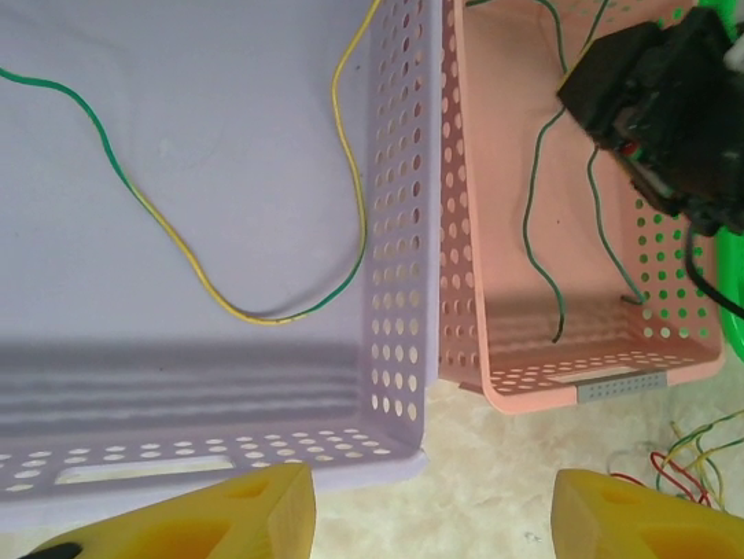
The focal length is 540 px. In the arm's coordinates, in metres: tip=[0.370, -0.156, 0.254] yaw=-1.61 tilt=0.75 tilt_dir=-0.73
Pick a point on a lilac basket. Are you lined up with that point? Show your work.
Lilac basket: pixel (142, 397)
Where the gripper would land if it went straight down: (214, 392)
Error right in the picture ~ -0.036 m
Error up in the picture ~ -0.001 m
Picture right, in the arm's axes = (cos(yaw), sin(yaw)) = (cos(-1.61), sin(-1.61)) = (-0.039, -0.999)
Picture up, in the arm's axes = (-sin(yaw), cos(yaw)) = (0.999, -0.039)
Move = error right * picture right + error up * picture up = -0.036 * (-0.039, -0.999) + (-0.001) * (0.999, -0.039) = (0.000, 0.036) m
Target = tip + move = (0.370, -0.156) + (0.000, 0.036) = (0.370, -0.120) m
Distance to move = sqrt(0.000**2 + 0.036**2) = 0.036 m
Lined up (within 0.02 m)? 0.036 >= 0.02, so no
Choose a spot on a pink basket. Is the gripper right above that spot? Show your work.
Pink basket: pixel (621, 346)
Where the gripper would land if it went straight down: (214, 392)
Error right in the picture ~ 0.306 m
Error up in the picture ~ 0.027 m
Picture right, in the arm's axes = (cos(yaw), sin(yaw)) = (cos(-1.61), sin(-1.61)) = (-0.039, -0.999)
Picture up, in the arm's axes = (-sin(yaw), cos(yaw)) = (0.999, -0.039)
Move = error right * picture right + error up * picture up = 0.306 * (-0.039, -0.999) + 0.027 * (0.999, -0.039) = (0.015, -0.307) m
Target = tip + move = (0.370, -0.156) + (0.015, -0.307) = (0.385, -0.463) m
Distance to move = sqrt(0.015**2 + (-0.307)**2) = 0.307 m
Lined up (within 0.02 m)? 0.307 >= 0.02, so no
